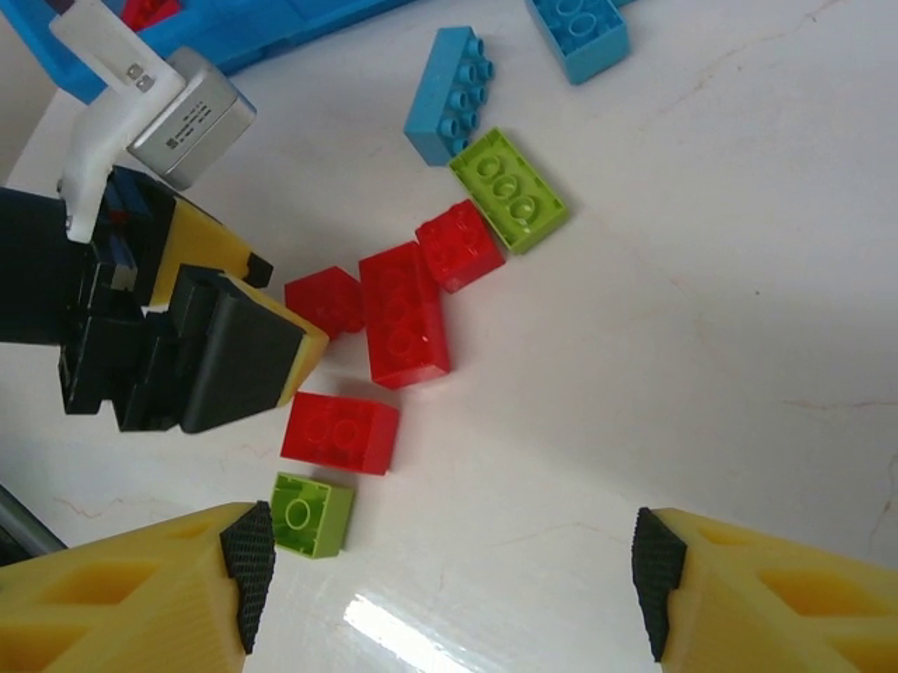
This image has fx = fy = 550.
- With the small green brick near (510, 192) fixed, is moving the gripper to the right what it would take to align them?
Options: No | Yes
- Yes
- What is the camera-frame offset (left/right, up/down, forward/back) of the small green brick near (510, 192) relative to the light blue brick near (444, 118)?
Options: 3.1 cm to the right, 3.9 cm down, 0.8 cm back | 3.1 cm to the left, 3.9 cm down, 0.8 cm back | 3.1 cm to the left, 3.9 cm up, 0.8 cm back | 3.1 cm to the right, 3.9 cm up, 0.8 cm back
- 3.1 cm to the right, 3.9 cm down, 0.8 cm back
